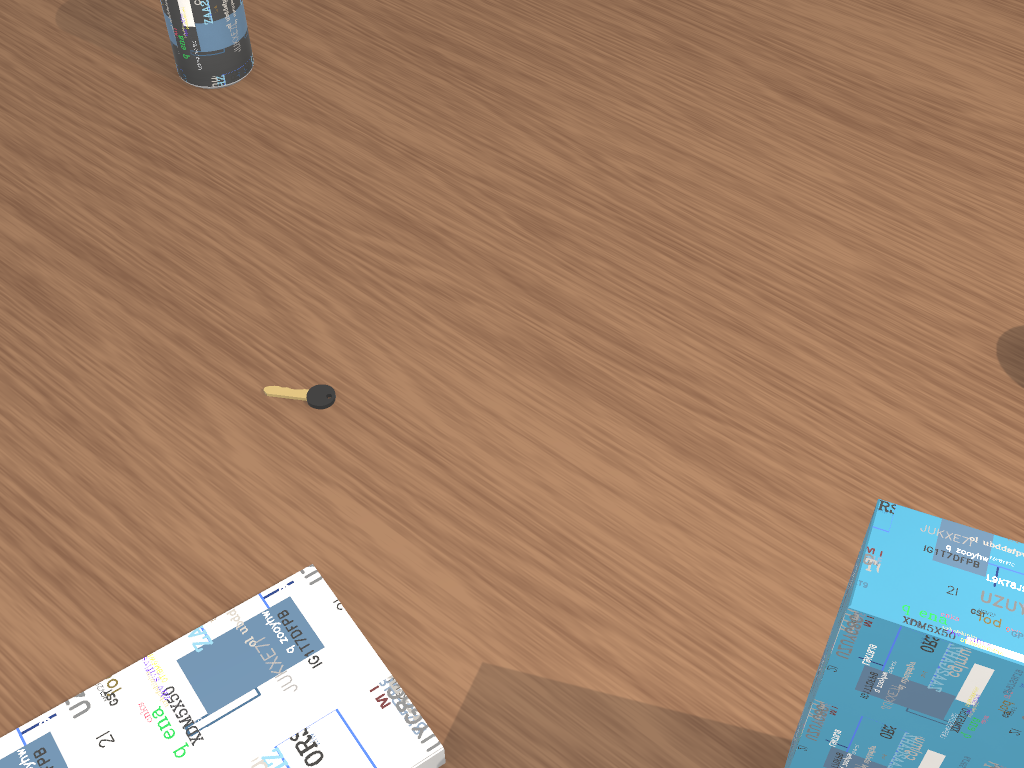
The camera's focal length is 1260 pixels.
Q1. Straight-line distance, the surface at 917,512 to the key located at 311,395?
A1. Best guess: 17.7 in.

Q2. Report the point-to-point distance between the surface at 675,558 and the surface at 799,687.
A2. approx 4.2 in

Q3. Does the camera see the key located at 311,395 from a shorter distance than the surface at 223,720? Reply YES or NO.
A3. NO.

